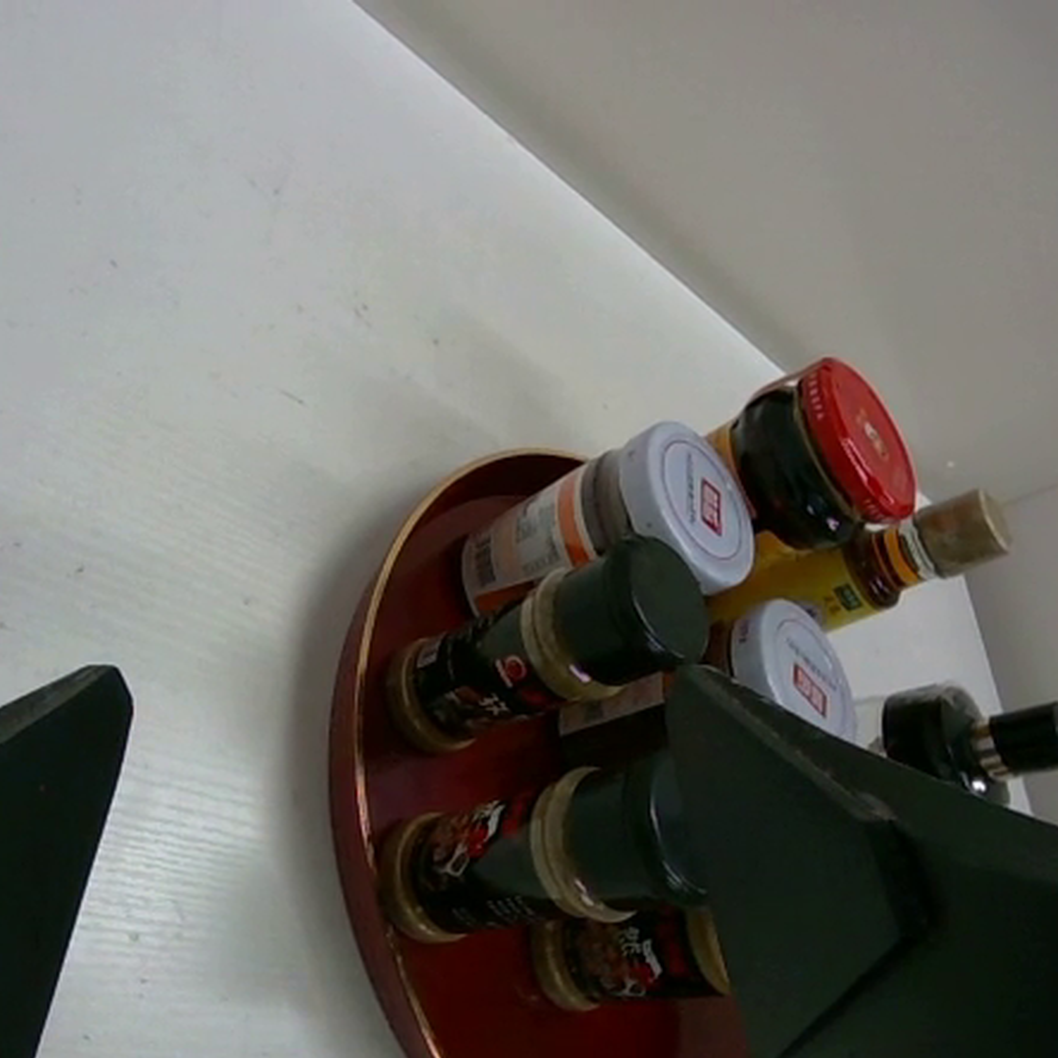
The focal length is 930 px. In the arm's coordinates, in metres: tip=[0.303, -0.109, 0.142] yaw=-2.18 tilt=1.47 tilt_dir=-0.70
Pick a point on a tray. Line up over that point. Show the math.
Tray: at (358, 773)
Going straight down, the gripper lands at: (64, 852)
Offset right in the image ≈ 0.073 m
Offset up in the image ≈ 0.032 m
Image right, in the arm's axes = (cos(yaw), sin(yaw)) = (cos(-2.18), sin(-2.18)) = (-0.572, -0.820)
Image up, in the arm's axes = (-sin(yaw), cos(yaw)) = (0.820, -0.572)
Move = offset right × image right + offset up × image up = 0.073 × (-0.572, -0.820) + 0.032 × (0.820, -0.572) = (-0.016, -0.078) m
Goal = tip + move = (0.303, -0.109) + (-0.016, -0.078) = (0.287, -0.187) m
Length of the move = √((-0.016)² + (-0.078)²) = 0.080 m
Lined up already (within 0.02 m)? 0.080 ≥ 0.02, so no
